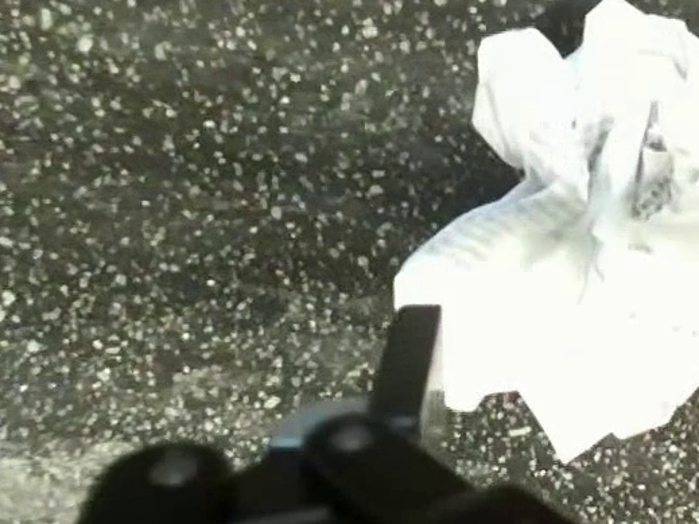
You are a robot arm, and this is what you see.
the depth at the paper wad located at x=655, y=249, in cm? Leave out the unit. 21.0
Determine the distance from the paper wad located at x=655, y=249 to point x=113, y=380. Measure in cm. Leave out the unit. 17.0
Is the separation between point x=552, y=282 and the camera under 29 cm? yes
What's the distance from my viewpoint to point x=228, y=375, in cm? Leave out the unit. 30.0
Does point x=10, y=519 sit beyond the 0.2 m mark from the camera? yes
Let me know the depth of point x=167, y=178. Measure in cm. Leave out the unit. 26.7
